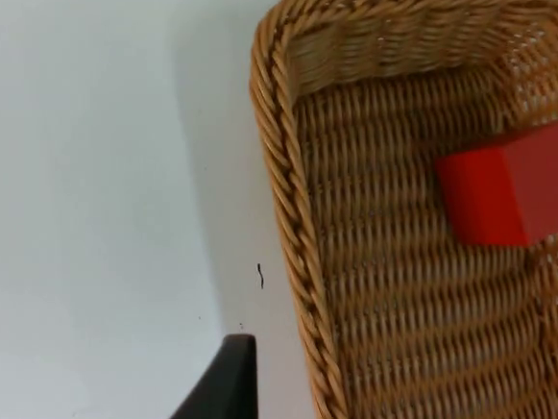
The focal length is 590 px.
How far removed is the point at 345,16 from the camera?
0.26 metres

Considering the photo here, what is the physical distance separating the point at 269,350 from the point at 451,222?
0.12m

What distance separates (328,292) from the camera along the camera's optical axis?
30.2cm

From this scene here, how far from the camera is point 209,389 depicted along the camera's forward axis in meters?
0.12

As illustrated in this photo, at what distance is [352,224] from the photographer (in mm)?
308

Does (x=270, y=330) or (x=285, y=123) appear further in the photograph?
(x=270, y=330)

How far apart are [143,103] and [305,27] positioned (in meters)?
0.09

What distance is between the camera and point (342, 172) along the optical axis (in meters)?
0.31

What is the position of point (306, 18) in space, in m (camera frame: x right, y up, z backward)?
(0.012, 0.081, -0.251)

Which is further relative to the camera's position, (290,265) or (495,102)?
(495,102)

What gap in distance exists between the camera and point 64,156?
11.20 inches

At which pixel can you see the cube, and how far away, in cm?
(510, 187), 27.4 cm

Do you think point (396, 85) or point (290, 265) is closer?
point (290, 265)

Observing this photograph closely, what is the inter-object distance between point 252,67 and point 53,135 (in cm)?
10.7

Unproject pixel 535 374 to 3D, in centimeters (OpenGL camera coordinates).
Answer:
(14.3, -9.2, -33.3)

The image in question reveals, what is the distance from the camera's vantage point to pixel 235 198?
12.02 inches

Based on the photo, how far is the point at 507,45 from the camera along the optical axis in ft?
1.06

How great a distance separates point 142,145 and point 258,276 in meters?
0.09
